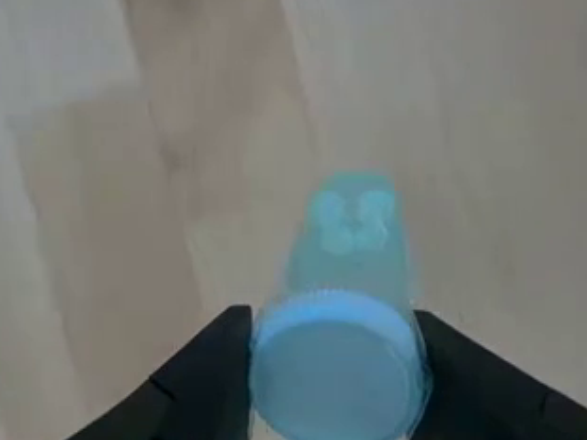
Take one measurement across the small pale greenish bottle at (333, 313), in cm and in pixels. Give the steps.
Physical span: about 2.2 cm
Edge pixels: (259, 313), (412, 313)
Span in the image = 412 - 259 = 153 px
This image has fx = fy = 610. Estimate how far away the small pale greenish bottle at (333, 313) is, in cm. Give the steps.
Depth = focal length * physical span / span in the image = 610 * 2.2 / 153 = 8.8 cm
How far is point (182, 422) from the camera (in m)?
0.07
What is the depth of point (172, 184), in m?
0.19
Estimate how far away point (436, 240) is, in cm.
17.9
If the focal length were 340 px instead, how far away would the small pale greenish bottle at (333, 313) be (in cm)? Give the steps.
Depth = focal length * physical span / span in the image = 340 * 2.2 / 153 = 4.9 cm
